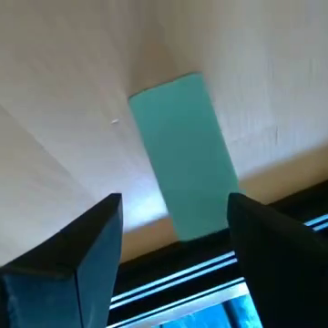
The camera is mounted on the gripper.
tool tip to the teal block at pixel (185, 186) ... 0.012 m.
